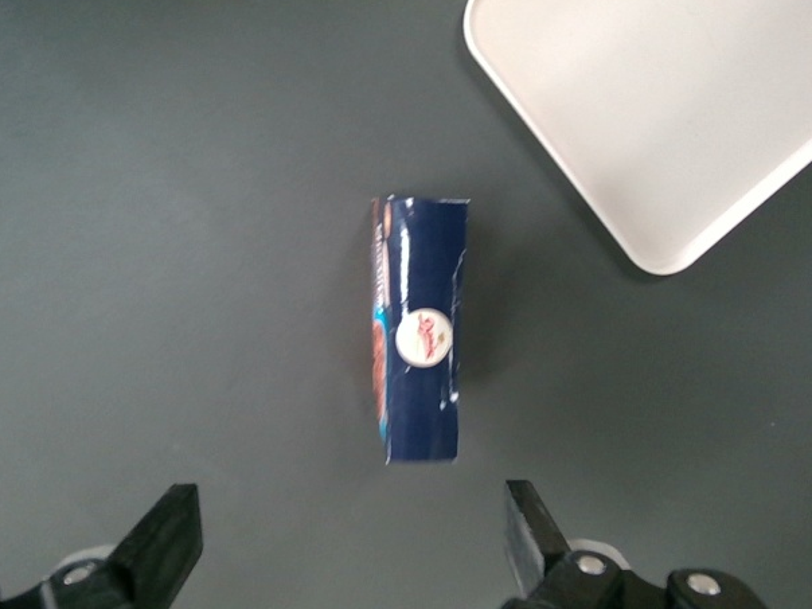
If the camera were level and pointing due south, would the pale pink tray at [651, 93] be toward the east or west?
A) east
B) west
Answer: B
To centre the pale pink tray at [651, 93] in the photo, should the pale pink tray at [651, 93] be slid left or right, as seen from the camera?
A) right
B) left
Answer: B
